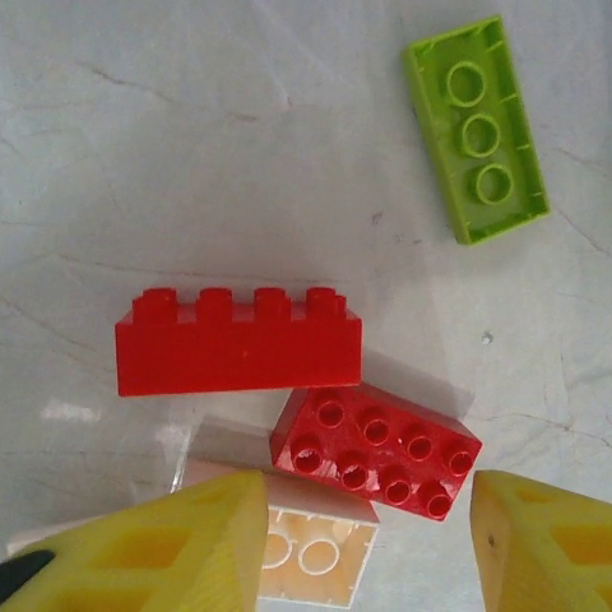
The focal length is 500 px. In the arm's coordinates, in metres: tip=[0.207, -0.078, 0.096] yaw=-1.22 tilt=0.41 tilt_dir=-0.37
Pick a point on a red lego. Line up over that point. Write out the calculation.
Red lego: pixel (216, 343)
Spot straight below the gripper: (310, 397)
Gap right in the image ≈ -0.026 m
Gap up in the image ≈ 0.021 m
Image right, in the arm's axes = (cos(yaw), sin(yaw)) = (cos(-1.22), sin(-1.22)) = (0.344, -0.939)
Image up, in the arm's axes = (-sin(yaw), cos(yaw)) = (0.939, 0.344)
Move = gap right × image right + gap up × image up = -0.026 × (0.344, -0.939) + 0.021 × (0.939, 0.344) = (0.011, 0.032) m
New position = tip + move = (0.207, -0.078) + (0.011, 0.032) = (0.218, -0.046) m
Length of the move = √(0.011² + 0.032²) = 0.034 m
Already lined up (within 0.02 m)? 0.034 ≥ 0.02, so no
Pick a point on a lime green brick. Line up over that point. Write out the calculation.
Lime green brick: pixel (466, 94)
Spot straight below the gripper: (310, 397)
Gap right in the image ≈ 0.051 m
Gap up in the image ≈ 0.091 m
Image right, in the arm's axes = (cos(yaw), sin(yaw)) = (cos(-1.22), sin(-1.22)) = (0.344, -0.939)
Image up, in the arm's axes = (-sin(yaw), cos(yaw)) = (0.939, 0.344)
Move = gap right × image right + gap up × image up = 0.051 × (0.344, -0.939) + 0.091 × (0.939, 0.344) = (0.103, -0.017) m
New position = tip + move = (0.207, -0.078) + (0.103, -0.017) = (0.310, -0.095) m
Length of the move = √(0.103² + (-0.017)²) = 0.104 m
Already lined up (within 0.02 m)? 0.104 ≥ 0.02, so no
